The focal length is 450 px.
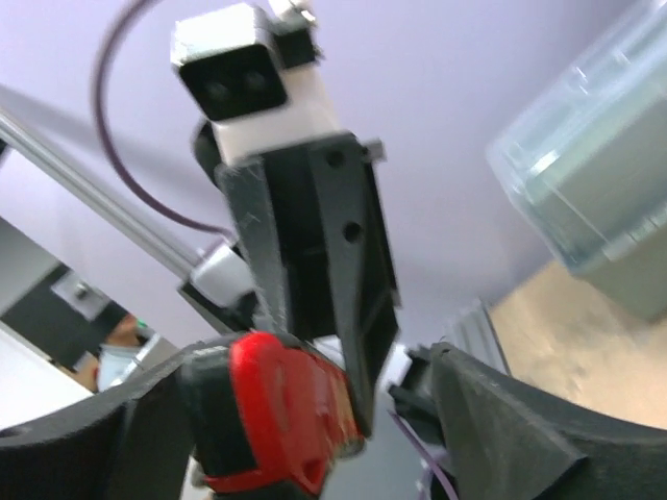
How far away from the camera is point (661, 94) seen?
1.233 ft

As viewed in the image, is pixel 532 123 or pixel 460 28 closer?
pixel 532 123

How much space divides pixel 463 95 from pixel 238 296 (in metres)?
0.426

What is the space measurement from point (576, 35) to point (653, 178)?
30.9 centimetres

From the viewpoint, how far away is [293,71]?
20.4 centimetres

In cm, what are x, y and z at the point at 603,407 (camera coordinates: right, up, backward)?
(27.0, -15.8, -45.1)

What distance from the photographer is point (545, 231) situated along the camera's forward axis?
1.480ft

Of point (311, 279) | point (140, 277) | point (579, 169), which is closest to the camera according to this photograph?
point (311, 279)

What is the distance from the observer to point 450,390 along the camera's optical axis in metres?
0.124

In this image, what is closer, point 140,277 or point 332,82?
point 332,82

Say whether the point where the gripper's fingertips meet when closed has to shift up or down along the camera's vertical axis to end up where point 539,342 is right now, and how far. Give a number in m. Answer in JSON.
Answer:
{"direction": "down", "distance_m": 0.093}

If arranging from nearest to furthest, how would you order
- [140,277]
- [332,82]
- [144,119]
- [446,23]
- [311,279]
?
[311,279] < [446,23] < [332,82] < [144,119] < [140,277]

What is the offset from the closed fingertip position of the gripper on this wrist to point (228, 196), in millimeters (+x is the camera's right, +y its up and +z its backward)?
(-42, 52, -54)

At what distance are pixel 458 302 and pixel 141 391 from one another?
0.742 meters

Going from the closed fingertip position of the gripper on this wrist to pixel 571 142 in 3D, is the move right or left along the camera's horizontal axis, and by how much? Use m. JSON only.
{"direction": "right", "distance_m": 0.218}

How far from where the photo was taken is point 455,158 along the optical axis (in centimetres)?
69.3

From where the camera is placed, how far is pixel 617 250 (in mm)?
419

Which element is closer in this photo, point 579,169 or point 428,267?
point 579,169

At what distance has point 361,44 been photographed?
0.647m

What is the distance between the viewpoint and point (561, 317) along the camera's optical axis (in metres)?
0.594

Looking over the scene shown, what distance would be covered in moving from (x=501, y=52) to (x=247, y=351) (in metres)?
0.665

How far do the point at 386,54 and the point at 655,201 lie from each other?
1.307ft

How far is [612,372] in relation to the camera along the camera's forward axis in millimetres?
472

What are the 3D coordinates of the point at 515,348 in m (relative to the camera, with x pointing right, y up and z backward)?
(0.249, -0.136, -0.623)

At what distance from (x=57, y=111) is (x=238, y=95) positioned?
0.735 meters

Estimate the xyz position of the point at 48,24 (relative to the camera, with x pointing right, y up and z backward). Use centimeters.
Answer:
(-45.5, 36.0, -71.0)

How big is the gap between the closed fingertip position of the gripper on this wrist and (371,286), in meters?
0.069
